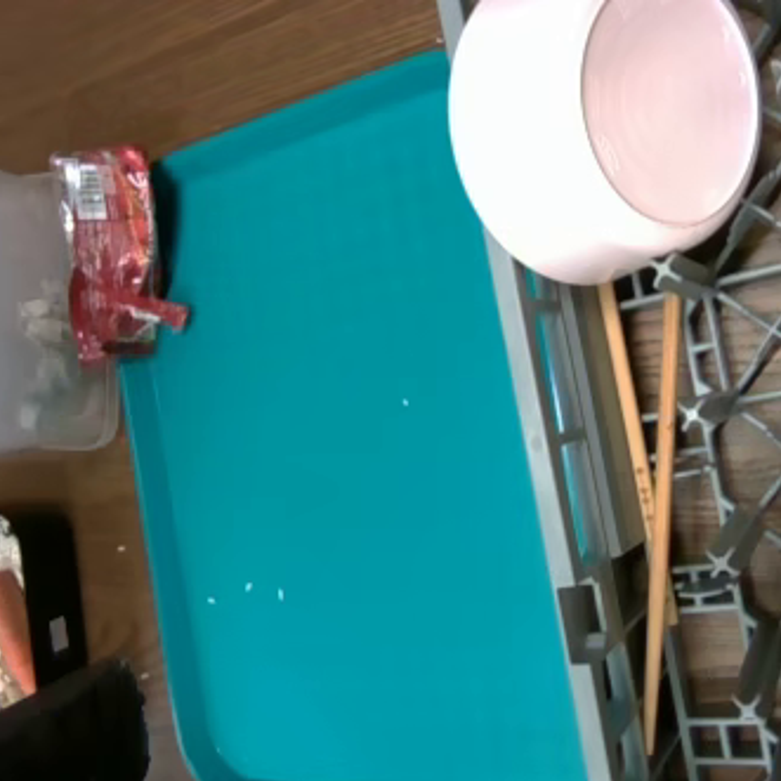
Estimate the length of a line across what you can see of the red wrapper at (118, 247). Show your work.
Actual size ≈ 12.4 cm
Opposite edges: (104, 149), (134, 352)
Apparent size = √((134 − 104)² + (352 − 149)²) = 205 px
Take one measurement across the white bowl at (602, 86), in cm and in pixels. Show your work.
Actual size ≈ 10.6 cm
Opposite edges: (454, 141), (756, 141)
Apparent size = 756 − 454 = 302 px
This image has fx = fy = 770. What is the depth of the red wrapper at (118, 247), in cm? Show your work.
Distance = focal length × actual size / apparent size = 770 × 12.4 / 205 = 46.6 cm
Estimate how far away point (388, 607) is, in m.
0.435
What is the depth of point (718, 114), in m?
0.260
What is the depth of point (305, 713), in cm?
46.8
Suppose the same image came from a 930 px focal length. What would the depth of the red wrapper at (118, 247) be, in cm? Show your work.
Distance = focal length × actual size / apparent size = 930 × 12.4 / 205 = 56.3 cm
